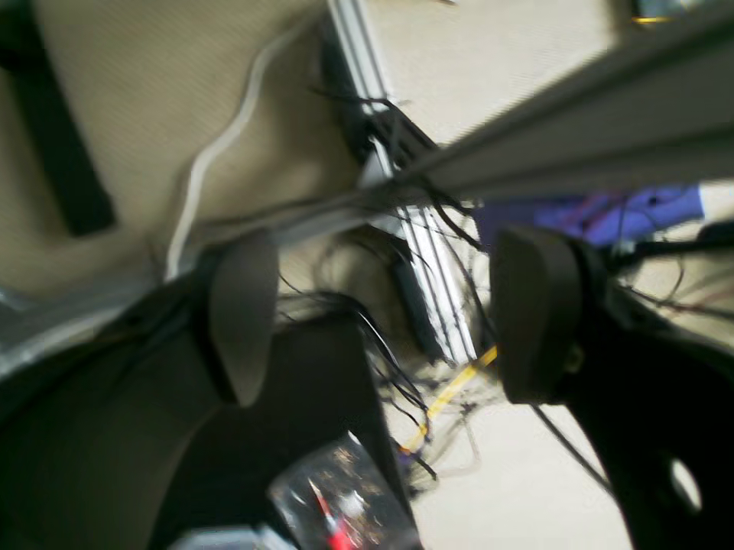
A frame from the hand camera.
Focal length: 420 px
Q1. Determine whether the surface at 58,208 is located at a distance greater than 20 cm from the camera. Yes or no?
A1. Yes.

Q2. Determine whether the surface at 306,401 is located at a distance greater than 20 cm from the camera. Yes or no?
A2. Yes.

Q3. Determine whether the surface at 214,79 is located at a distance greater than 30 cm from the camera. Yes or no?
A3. Yes.

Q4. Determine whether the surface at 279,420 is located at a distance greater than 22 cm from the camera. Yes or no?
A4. Yes.

